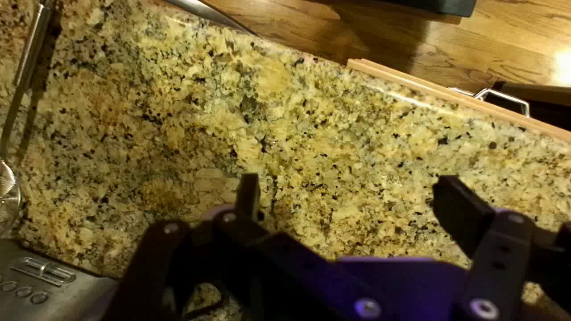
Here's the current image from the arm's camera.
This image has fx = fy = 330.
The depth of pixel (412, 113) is forty centimetres.
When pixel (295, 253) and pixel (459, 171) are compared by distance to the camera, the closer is pixel (295, 253).
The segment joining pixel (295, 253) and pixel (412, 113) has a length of thirty-six centimetres.
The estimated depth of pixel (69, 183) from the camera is fifty-one centimetres.
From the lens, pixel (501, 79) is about one hundred twenty-six centimetres away.
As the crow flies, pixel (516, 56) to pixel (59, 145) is one hundred forty-six centimetres.
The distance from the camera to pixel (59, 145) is forty-nine centimetres.
